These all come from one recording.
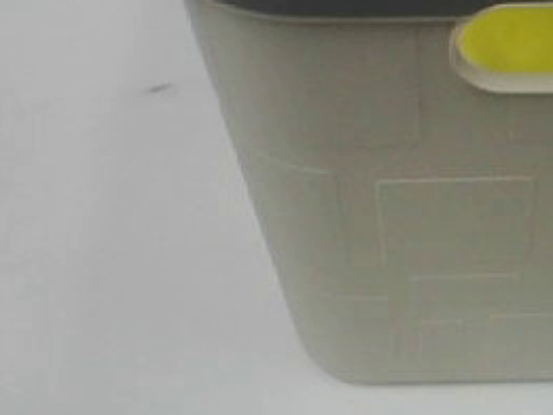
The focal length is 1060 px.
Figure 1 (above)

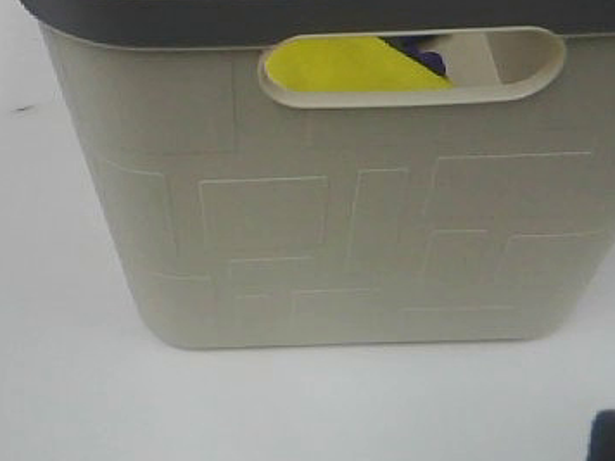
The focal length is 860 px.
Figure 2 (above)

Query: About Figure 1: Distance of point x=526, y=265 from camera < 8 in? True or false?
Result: false
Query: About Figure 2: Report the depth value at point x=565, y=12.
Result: 10.4 in
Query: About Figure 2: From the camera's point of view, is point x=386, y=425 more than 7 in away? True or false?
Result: true
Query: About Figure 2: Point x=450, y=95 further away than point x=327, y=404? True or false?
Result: false
